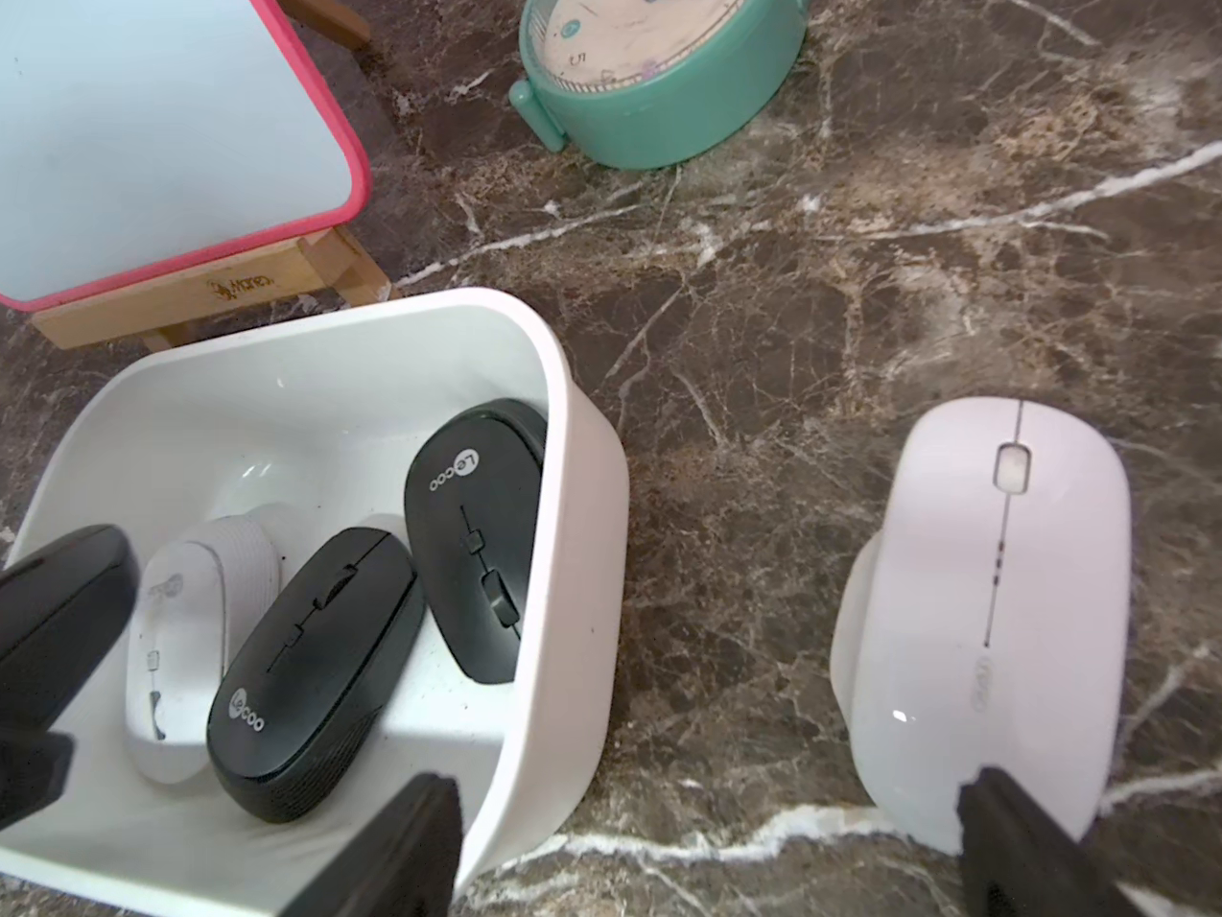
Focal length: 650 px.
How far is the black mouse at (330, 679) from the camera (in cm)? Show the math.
Actual size ≈ 5.6 cm
Opposite edges: (253, 629), (380, 711)
Size in pixels = √((380 - 253)² + (711 - 629)²) = 151 px
Distance from the camera = focal length · actual size / size in pixels = 650 · 5.6 / 151 = 24.1 cm
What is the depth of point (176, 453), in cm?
28.3
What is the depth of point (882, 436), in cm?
20.8
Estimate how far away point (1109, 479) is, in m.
0.17
